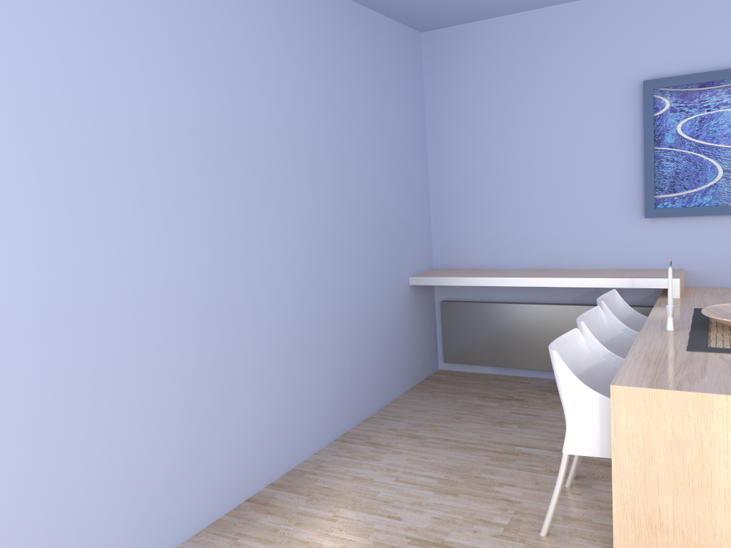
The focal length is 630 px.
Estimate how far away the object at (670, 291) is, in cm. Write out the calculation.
Edge pixels: (670, 260), (670, 331)
Actual size: about 34.3 cm
Apparent size = 331 - 260 = 71 px
Depth = focal length * actual size / apparent size = 630 * 34.3 / 71 = 304.4 cm
